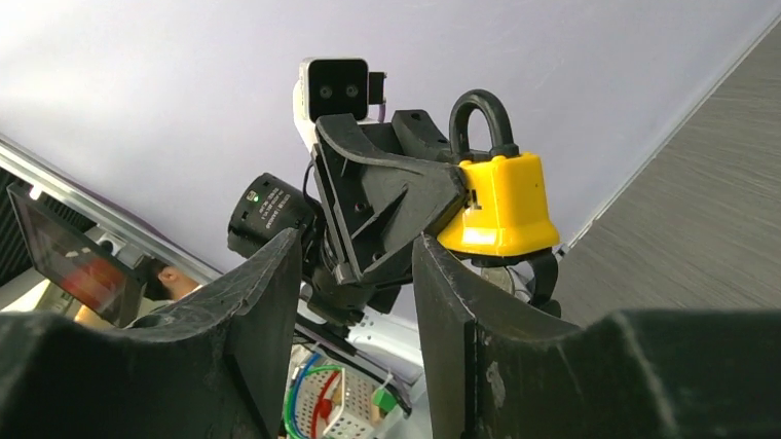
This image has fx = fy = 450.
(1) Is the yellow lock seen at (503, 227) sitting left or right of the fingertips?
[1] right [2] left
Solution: 1
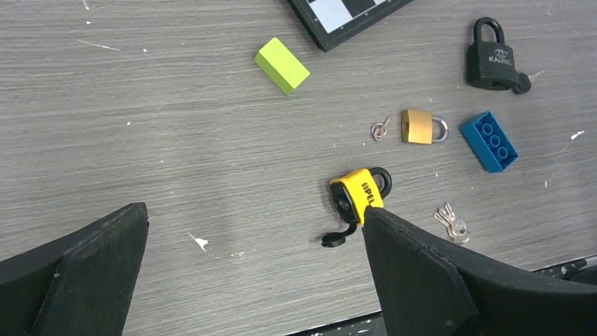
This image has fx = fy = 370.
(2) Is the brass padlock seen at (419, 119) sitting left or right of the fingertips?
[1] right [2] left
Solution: 1
